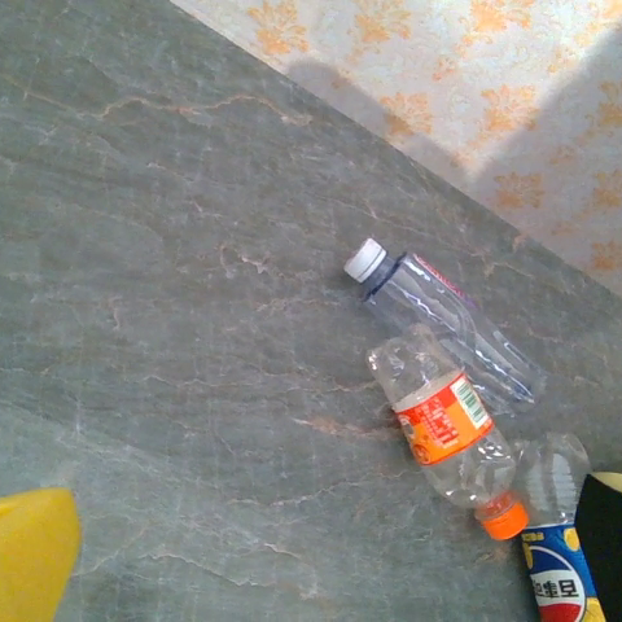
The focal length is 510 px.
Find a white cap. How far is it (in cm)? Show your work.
Position in the image: (366, 261)
Opposite edges: (351, 275), (379, 244)
Span in pixels = √((379 - 351)² + (275 - 244)²) = 42 px
True span ≈ 3.1 cm
Distance = focal length · true span / span in pixels = 510 · 3.1 / 42 = 37.6 cm
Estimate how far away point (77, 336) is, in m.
0.297
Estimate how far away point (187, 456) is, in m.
0.297
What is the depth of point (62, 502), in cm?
9.1
